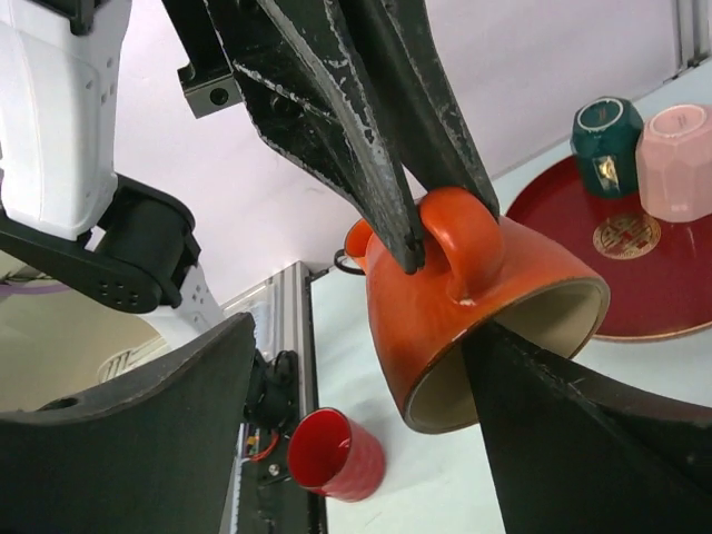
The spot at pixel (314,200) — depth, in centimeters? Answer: ~78.1 cm
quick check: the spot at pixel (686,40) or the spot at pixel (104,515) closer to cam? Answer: the spot at pixel (104,515)
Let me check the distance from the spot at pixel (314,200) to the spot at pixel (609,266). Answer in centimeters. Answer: ~48.0 cm
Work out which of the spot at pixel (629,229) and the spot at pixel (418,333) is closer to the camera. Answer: the spot at pixel (418,333)
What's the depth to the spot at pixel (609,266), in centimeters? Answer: ~50.4 cm
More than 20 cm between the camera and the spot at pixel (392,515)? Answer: yes
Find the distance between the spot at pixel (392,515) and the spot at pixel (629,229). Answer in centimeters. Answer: ~43.1 cm
